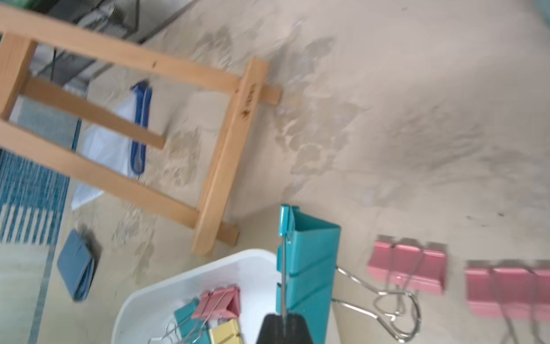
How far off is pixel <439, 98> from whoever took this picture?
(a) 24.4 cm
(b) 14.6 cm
(a) 24.4 cm
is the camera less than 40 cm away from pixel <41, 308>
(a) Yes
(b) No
(b) No
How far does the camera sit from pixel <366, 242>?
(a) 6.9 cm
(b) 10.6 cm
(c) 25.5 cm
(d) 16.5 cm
(c) 25.5 cm
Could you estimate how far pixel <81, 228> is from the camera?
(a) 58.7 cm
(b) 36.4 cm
(a) 58.7 cm
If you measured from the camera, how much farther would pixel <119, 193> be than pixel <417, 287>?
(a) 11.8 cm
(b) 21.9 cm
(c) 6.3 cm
(c) 6.3 cm
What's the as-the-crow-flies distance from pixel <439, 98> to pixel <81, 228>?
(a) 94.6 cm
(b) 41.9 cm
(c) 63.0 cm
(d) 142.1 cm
(c) 63.0 cm
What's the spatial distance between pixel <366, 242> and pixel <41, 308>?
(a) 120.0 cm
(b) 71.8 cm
(b) 71.8 cm
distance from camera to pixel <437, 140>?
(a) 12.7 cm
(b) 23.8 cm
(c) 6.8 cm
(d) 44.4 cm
(b) 23.8 cm
